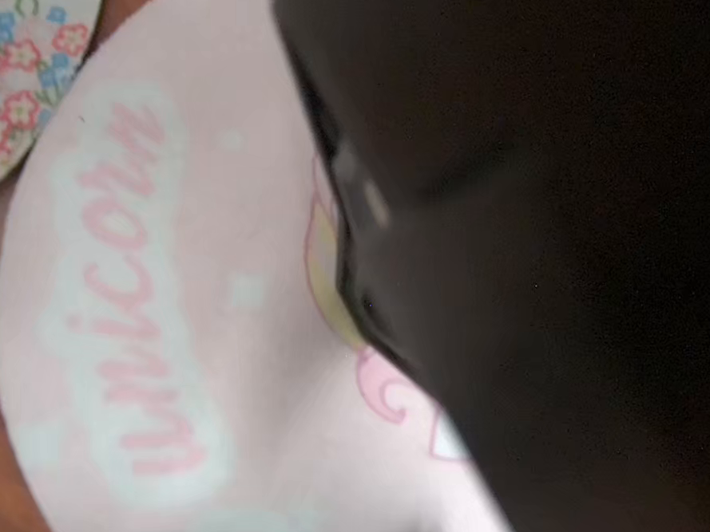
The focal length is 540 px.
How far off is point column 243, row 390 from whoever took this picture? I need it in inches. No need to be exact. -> ~4 in
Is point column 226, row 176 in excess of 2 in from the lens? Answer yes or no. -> yes
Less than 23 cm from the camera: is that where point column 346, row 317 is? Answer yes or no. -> yes
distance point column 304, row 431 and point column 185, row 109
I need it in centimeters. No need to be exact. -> ~7 cm
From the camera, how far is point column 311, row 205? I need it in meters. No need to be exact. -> ~0.12 m
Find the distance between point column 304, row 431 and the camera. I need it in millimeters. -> ~107 mm
